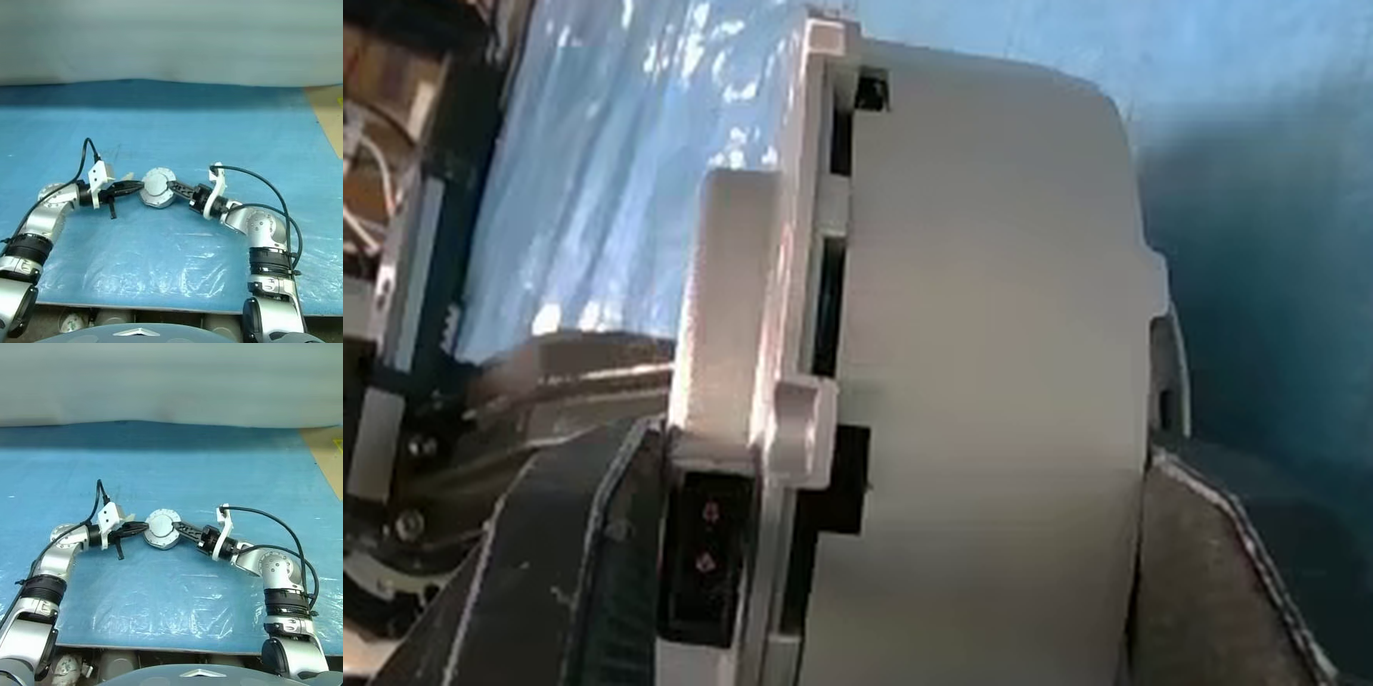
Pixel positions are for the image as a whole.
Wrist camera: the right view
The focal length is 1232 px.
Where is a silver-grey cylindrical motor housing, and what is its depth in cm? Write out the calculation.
Location: (955, 501)
Edges: (680, 454), (1138, 504)
Size in pixels = √((1138 - 680)² + (504 - 454)²) = 461 px
True size ≈ 3.8 cm
Distance = focal length × true size / size in pixels = 1232 × 3.8 / 461 = 10.2 cm
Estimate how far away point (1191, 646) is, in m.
0.087
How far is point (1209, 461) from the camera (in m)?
0.095
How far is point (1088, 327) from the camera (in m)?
0.105
